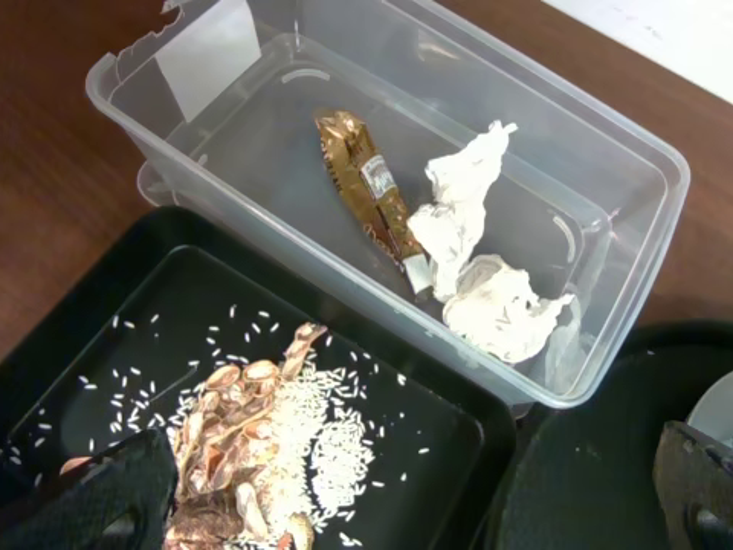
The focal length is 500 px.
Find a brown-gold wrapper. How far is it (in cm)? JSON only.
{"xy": [362, 177], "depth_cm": 35.9}
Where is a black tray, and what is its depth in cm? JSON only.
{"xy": [176, 274], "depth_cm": 33.5}
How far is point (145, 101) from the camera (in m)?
0.30
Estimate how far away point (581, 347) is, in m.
0.28
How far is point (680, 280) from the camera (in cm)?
40.1
